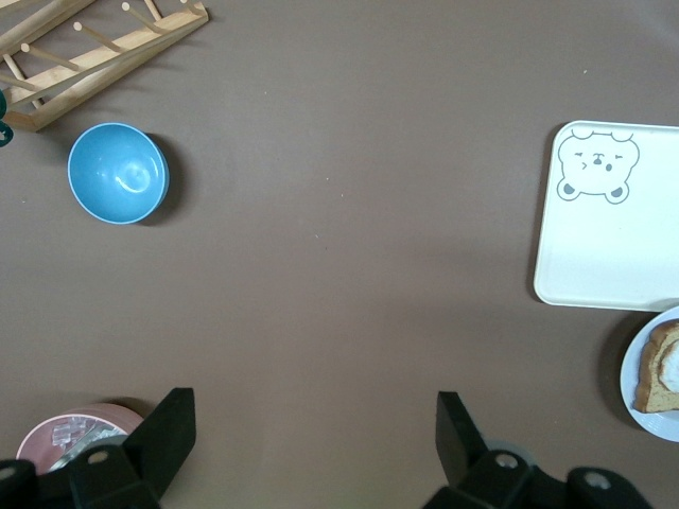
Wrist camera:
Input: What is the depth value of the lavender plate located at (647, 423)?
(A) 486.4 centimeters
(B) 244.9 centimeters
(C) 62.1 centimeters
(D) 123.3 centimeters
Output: (C)
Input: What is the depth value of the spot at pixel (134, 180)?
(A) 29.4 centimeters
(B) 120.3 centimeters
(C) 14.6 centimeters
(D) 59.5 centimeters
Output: (D)
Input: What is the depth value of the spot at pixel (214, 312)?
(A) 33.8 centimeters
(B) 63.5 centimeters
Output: (B)
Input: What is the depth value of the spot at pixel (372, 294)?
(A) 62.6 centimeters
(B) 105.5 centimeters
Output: (A)
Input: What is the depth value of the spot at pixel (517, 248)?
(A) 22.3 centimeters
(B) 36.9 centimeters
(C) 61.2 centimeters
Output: (C)
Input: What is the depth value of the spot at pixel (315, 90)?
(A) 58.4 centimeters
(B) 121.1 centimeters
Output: (A)
